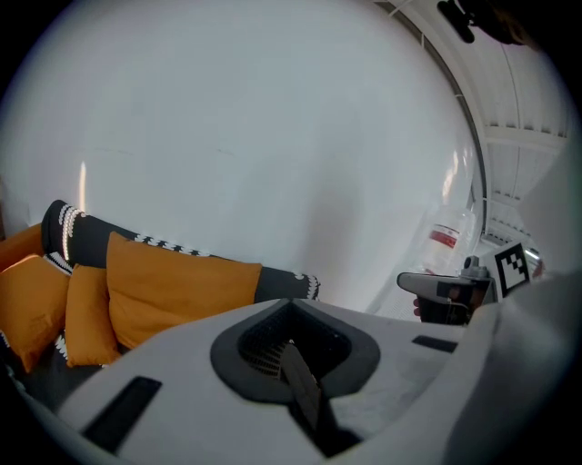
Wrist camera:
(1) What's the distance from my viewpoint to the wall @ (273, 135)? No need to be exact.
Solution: roughly 40 centimeters
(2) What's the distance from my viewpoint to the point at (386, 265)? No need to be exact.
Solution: roughly 77 centimeters
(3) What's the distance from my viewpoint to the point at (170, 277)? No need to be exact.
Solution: roughly 31 centimeters
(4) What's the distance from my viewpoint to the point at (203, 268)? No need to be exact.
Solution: roughly 36 centimeters
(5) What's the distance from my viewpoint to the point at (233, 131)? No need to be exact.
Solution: roughly 37 centimeters
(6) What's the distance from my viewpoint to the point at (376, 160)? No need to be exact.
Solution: roughly 51 centimeters
